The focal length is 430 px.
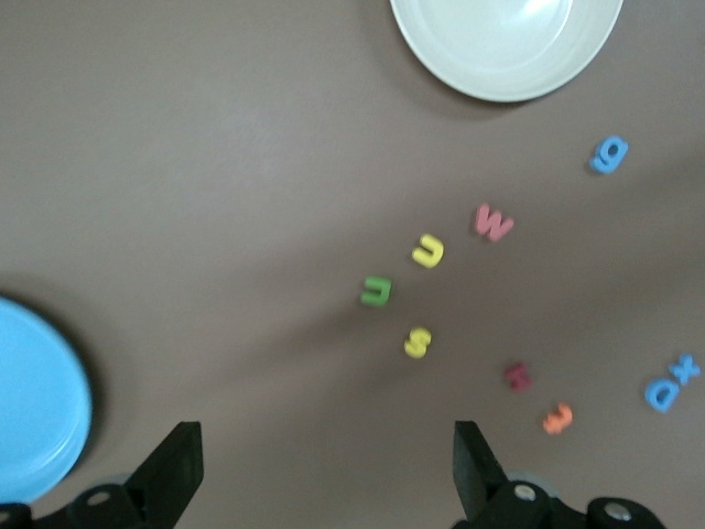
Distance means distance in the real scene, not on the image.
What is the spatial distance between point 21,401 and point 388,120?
1.312ft

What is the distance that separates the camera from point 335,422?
412 mm

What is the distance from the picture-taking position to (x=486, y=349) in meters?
0.42

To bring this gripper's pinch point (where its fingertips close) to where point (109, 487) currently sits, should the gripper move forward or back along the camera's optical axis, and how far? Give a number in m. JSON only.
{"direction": "back", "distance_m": 0.056}

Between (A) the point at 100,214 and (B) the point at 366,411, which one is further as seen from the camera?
(B) the point at 366,411

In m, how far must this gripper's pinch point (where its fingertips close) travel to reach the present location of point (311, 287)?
0.23

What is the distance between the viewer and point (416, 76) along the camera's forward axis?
362 mm

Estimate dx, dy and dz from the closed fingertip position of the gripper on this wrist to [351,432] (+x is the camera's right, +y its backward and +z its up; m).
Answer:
(0.006, -0.252, -0.097)

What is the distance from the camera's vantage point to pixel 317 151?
1.194 feet

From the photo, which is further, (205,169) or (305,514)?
(305,514)

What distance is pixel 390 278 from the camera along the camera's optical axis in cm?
39.2

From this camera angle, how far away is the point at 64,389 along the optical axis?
1.205 ft

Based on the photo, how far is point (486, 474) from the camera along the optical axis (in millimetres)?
115

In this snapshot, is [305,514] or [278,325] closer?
[278,325]

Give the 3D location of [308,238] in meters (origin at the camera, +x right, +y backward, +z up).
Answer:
(-0.041, -0.377, 0.027)

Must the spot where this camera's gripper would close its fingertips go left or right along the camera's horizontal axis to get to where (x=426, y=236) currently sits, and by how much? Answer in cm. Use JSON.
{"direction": "right", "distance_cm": 7.4}

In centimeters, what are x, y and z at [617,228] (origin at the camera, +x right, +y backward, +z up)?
(25.2, -40.9, 3.9)

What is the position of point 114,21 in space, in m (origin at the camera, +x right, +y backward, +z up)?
(-0.188, -0.329, 0.193)

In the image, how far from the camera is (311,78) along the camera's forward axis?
35.3 cm

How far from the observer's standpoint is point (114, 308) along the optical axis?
0.37 metres

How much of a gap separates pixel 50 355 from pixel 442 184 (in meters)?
0.37

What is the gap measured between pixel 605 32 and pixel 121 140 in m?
0.41

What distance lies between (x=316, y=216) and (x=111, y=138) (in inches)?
6.98

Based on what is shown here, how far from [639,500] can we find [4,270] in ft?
2.20

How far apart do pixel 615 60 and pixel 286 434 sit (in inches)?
18.03
